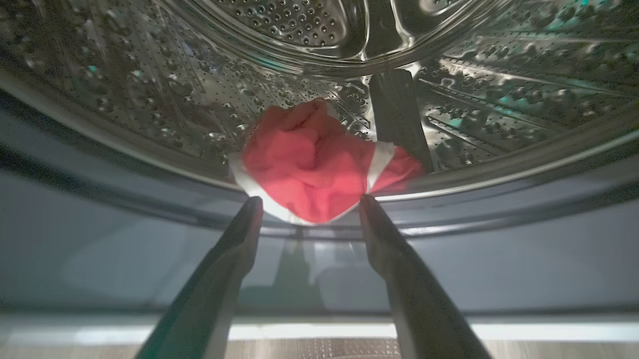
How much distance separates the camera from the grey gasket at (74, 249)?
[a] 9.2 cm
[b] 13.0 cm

[b] 13.0 cm

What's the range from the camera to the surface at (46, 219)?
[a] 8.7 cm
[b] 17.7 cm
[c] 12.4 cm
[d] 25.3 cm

[c] 12.4 cm

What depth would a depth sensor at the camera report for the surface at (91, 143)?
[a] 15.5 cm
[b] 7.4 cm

[a] 15.5 cm

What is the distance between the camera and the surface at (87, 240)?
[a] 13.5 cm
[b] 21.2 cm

[a] 13.5 cm

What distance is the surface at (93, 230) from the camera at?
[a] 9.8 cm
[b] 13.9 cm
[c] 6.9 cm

[b] 13.9 cm

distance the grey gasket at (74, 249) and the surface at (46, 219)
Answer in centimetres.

2.1 cm

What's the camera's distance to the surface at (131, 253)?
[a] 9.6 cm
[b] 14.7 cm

[b] 14.7 cm

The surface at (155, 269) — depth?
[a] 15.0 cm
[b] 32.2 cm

[a] 15.0 cm

